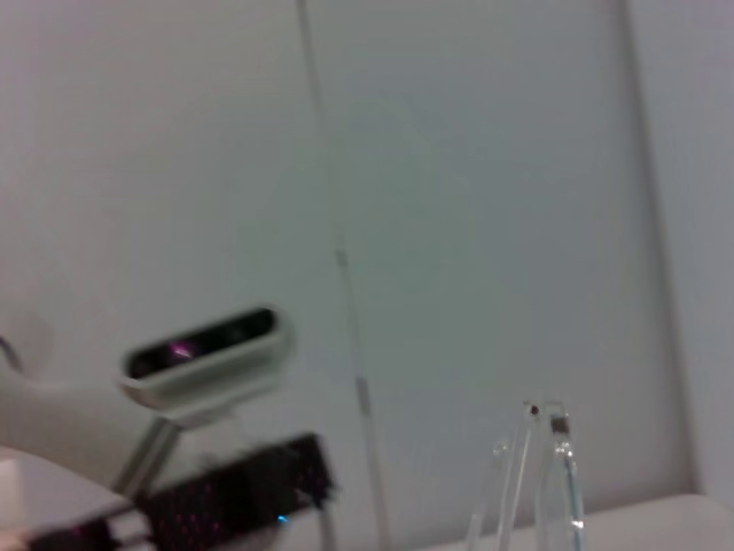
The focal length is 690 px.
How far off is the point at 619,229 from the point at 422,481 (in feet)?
1.170

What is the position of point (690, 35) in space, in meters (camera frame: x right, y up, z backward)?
(0.302, 0.232, -0.669)

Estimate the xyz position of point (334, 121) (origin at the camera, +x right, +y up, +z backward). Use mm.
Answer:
(-42, 164, -728)

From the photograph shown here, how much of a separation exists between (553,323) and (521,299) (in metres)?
0.047

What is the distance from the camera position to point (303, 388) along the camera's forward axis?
2.455ft

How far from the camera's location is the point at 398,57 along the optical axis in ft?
2.400

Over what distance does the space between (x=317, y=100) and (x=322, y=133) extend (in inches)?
1.35

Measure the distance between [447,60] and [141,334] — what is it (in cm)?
43.0

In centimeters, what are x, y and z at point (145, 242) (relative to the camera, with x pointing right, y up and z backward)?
(-23.5, 3.6, -71.4)

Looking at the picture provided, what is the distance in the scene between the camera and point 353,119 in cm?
73.0

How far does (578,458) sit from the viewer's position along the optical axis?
2.622 ft

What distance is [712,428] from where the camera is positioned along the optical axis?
29.51 inches

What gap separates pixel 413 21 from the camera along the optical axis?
731mm

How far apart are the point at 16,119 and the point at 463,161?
0.454m

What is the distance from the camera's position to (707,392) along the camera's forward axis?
75.0 centimetres

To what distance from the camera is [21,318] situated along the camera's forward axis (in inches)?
27.76

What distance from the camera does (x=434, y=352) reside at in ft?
2.507

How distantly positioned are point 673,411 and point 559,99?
378mm
